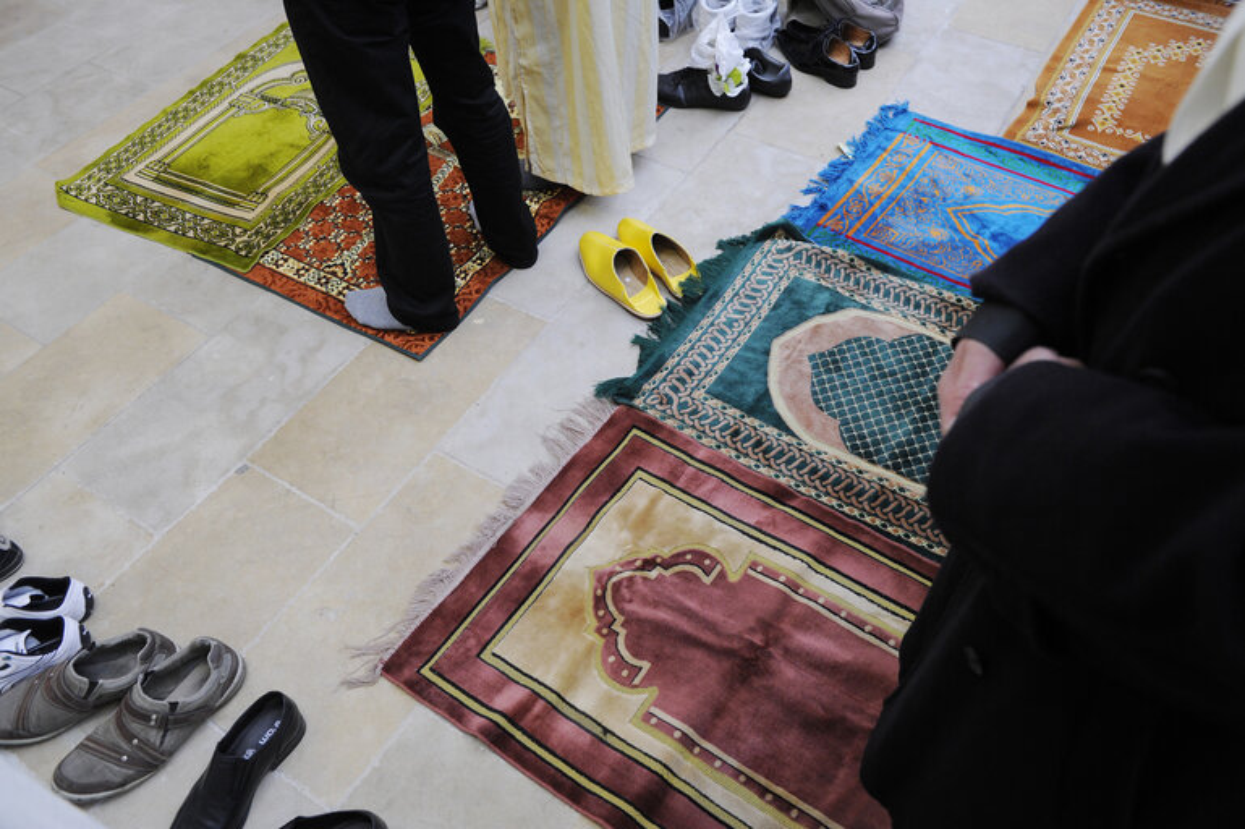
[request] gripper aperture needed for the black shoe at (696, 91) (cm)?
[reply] 9.1 cm
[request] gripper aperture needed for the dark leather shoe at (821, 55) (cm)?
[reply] 12.0 cm
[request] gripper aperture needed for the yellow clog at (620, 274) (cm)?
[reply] 10.6 cm
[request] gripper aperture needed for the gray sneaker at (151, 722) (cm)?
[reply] 10.8 cm
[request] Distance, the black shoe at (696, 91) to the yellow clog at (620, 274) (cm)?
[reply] 62.4 cm
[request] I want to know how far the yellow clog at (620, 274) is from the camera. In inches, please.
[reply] 81.0 in
